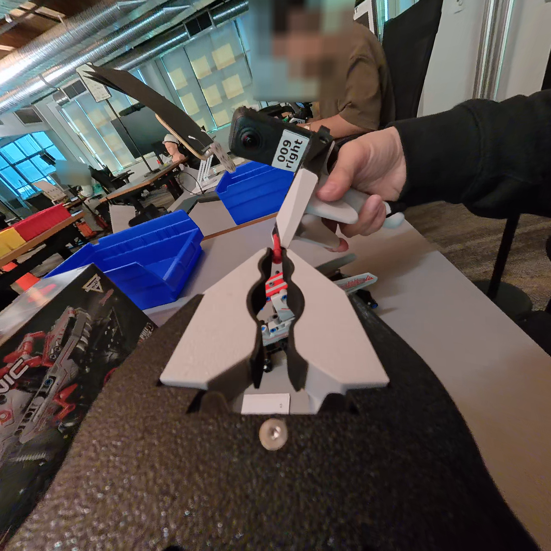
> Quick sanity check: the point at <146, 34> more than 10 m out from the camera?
Nope.
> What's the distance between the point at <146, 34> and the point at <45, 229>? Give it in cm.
Just about 535.2 cm.
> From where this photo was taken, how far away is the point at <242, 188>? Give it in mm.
Estimated at 550 mm.
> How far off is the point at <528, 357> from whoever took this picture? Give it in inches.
The depth is 7.3 in.
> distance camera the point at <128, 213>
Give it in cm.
It's 302.7 cm away.
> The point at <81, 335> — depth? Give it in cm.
Maybe 26.3 cm.
